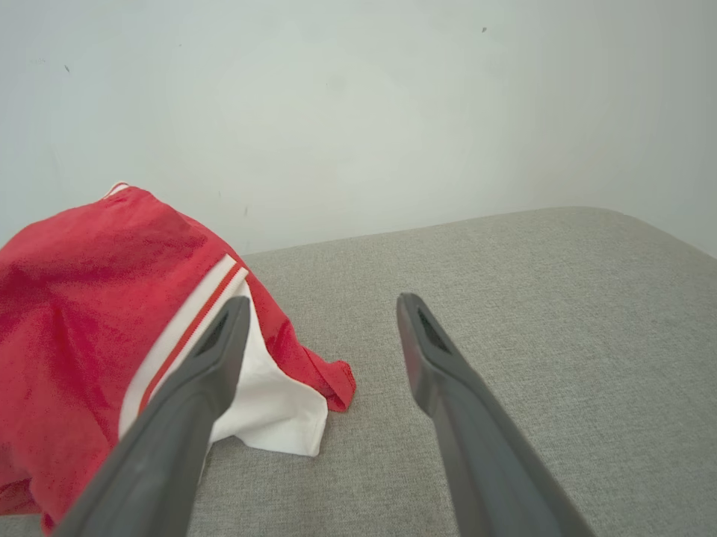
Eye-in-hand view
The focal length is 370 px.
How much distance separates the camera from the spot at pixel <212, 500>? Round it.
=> The camera is 0.18 m from the spot at pixel <212, 500>.
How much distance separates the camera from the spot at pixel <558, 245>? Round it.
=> The camera is 0.37 m from the spot at pixel <558, 245>.
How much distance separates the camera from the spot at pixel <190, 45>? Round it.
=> The camera is 0.49 m from the spot at pixel <190, 45>.
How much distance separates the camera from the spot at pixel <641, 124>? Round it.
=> The camera is 0.58 m from the spot at pixel <641, 124>.
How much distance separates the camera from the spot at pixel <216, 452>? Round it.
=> The camera is 0.20 m from the spot at pixel <216, 452>.
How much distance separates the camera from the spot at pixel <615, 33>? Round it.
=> The camera is 0.52 m from the spot at pixel <615, 33>.
